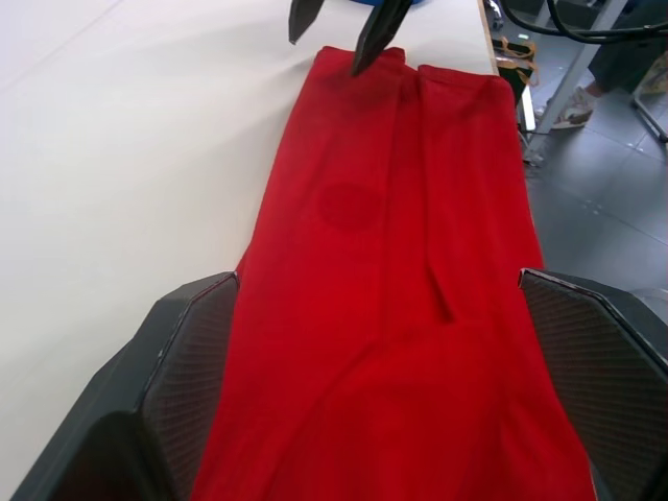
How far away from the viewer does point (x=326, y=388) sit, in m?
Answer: 0.162 metres or so.
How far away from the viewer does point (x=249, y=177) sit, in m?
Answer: 0.255 metres or so.
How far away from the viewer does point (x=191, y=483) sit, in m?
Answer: 0.067 metres or so.
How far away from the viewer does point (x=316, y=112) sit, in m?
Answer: 0.279 metres or so.
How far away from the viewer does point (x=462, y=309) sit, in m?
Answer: 0.192 metres or so.
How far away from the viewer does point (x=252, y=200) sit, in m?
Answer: 0.242 metres or so.
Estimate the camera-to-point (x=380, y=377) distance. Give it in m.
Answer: Estimated at 0.167 metres.
